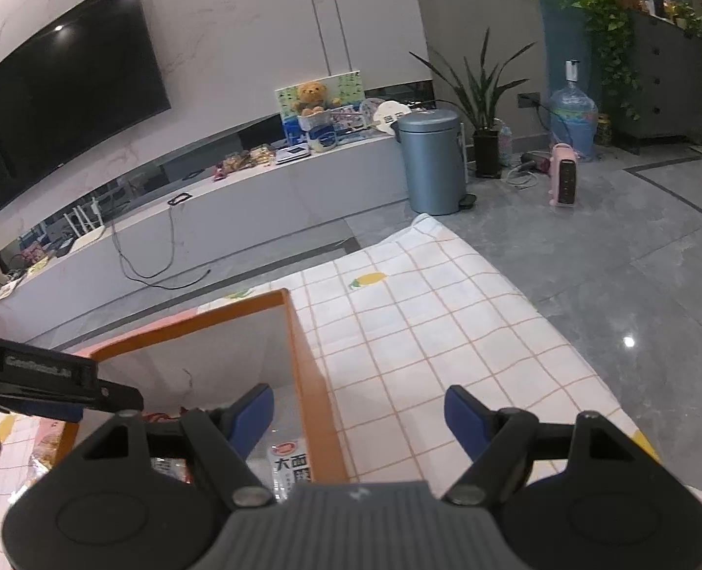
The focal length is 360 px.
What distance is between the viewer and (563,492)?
48 millimetres

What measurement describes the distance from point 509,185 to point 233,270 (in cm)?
128.6

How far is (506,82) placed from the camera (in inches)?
64.98

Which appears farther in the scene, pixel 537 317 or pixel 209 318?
pixel 537 317

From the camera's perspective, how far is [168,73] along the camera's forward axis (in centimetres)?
126.6

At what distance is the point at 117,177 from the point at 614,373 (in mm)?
2052

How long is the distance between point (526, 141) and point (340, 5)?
127.7cm

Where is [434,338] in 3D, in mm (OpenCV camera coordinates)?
(86, 55, 368)

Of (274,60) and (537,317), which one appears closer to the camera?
(537,317)

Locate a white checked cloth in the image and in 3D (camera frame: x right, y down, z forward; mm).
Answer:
[439,341], at (91, 58, 363)

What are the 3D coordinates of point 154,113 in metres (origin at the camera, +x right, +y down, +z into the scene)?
(-0.840, -0.743, 1.275)

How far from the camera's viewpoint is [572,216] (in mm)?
1247

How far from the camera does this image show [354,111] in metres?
1.50

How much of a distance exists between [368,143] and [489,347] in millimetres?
1257

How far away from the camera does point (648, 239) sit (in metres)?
1.03

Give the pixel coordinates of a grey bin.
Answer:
[432, 162]

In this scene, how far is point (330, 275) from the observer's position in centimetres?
50.5

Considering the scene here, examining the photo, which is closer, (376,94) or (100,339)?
(100,339)

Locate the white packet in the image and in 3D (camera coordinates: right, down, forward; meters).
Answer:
[290, 463], at (-0.052, 0.149, 0.277)

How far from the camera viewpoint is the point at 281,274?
133.0 centimetres
